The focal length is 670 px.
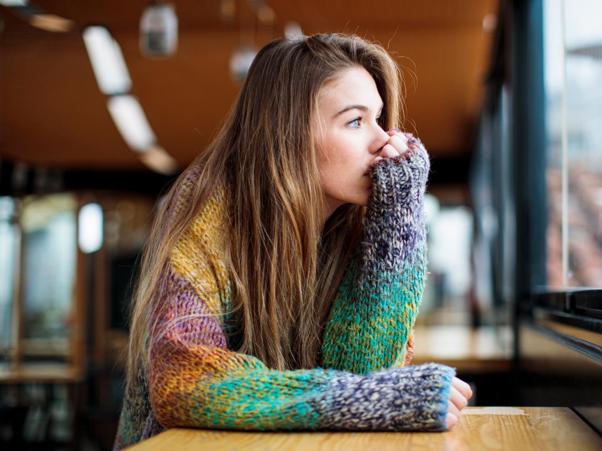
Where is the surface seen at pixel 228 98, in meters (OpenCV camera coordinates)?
(-0.76, -1.33, 6.99)

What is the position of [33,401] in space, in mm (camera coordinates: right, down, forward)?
(-2264, 1488, 5617)

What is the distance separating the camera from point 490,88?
5847 millimetres

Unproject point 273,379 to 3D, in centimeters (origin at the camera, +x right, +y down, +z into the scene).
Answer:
(-4, 22, 96)

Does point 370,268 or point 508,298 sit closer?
point 370,268

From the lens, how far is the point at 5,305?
21.1 feet

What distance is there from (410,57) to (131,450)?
5806 millimetres

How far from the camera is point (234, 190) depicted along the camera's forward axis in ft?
4.13

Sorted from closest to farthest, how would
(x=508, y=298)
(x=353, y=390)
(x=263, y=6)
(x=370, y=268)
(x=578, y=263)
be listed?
(x=353, y=390) → (x=370, y=268) → (x=578, y=263) → (x=508, y=298) → (x=263, y=6)

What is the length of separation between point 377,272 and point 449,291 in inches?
421

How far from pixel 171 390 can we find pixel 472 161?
8593 millimetres

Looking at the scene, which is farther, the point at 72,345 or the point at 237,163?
the point at 72,345

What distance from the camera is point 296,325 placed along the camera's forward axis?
126 cm

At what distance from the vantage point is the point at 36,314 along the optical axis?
21.3ft

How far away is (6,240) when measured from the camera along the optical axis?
6.46 metres

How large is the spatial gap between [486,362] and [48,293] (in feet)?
15.6

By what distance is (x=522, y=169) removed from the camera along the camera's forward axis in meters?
2.80

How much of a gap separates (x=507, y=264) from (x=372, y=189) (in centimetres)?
410

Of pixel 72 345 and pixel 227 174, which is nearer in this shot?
pixel 227 174

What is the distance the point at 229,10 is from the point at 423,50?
6.11 feet

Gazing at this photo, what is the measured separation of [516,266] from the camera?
2.86 m

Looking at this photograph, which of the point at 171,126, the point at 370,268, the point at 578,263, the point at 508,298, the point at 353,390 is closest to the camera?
the point at 353,390

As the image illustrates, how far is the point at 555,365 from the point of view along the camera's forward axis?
1591 millimetres
